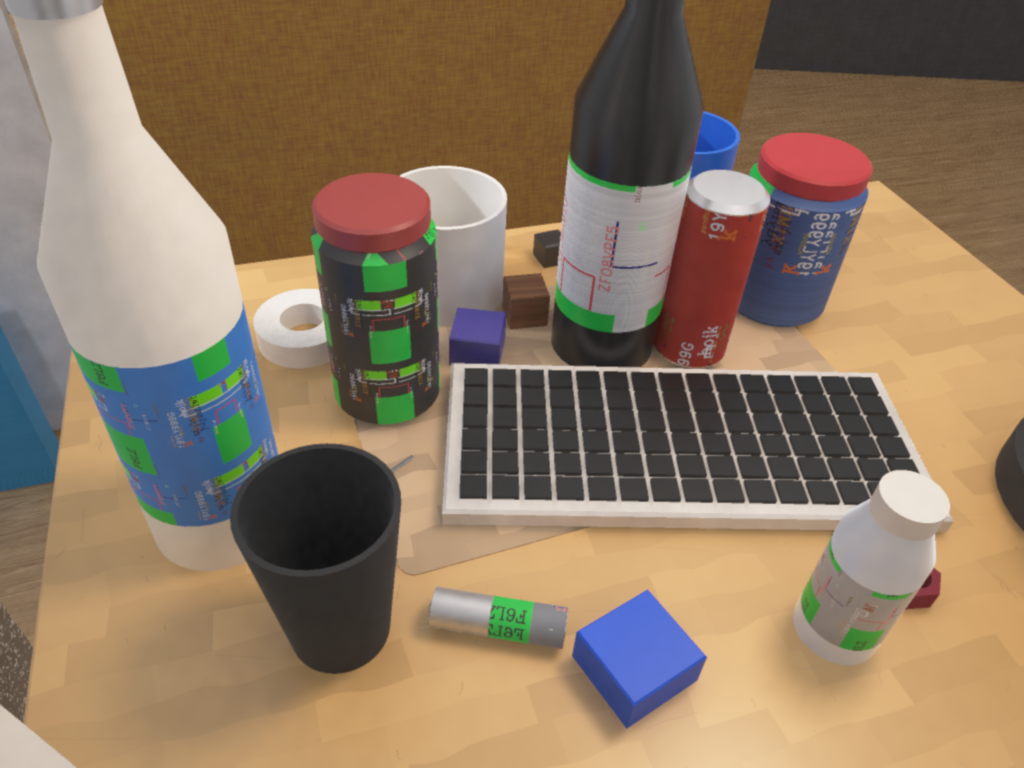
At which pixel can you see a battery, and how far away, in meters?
(498, 617), 0.407 meters

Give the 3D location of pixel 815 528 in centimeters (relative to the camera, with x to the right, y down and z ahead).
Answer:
(18.0, 8.6, 47.6)

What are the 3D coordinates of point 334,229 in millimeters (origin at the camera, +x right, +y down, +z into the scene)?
(-95, -82, 428)

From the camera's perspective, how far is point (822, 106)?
3.154 m

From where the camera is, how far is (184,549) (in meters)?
0.429

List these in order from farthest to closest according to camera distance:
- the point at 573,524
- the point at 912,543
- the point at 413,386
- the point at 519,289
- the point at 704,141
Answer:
the point at 704,141 → the point at 519,289 → the point at 413,386 → the point at 573,524 → the point at 912,543

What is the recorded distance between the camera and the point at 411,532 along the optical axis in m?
0.466

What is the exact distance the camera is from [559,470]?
483mm

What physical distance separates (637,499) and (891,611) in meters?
0.144

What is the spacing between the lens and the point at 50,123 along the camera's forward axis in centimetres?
29.3

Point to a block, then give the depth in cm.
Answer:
[637,657], 38.7 cm

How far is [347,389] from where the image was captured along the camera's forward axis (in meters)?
0.507

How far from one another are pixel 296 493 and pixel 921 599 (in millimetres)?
337

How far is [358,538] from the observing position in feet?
1.343

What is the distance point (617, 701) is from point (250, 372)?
0.777ft

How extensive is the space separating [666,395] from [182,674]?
329 mm

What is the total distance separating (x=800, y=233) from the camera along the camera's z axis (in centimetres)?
56.0

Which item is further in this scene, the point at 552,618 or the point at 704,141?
the point at 704,141

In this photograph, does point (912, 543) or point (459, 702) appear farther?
point (459, 702)
